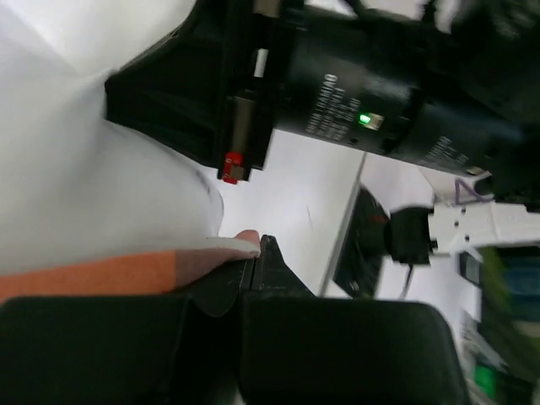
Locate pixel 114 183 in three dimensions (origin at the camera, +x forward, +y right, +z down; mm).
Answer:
(194, -91, -13)

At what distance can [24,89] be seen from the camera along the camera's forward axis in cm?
17.9

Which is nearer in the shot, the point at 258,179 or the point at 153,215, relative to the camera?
the point at 153,215

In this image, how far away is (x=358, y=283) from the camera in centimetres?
55.4

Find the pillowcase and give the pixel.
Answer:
(110,274)

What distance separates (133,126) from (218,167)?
0.196 ft

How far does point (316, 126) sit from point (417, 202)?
681 mm

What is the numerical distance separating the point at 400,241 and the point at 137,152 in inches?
16.15

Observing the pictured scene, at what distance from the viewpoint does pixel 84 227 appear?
0.605 feet

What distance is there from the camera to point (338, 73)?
137mm

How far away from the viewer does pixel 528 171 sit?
151 mm

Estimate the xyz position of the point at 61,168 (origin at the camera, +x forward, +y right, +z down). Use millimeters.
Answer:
(175, -111, -20)

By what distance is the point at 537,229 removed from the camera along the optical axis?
37.8 centimetres

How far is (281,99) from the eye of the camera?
140 millimetres

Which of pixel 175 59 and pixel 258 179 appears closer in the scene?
pixel 175 59

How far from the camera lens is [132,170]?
200 mm

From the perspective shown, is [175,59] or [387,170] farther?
[387,170]

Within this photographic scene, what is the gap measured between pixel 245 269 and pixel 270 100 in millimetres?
75
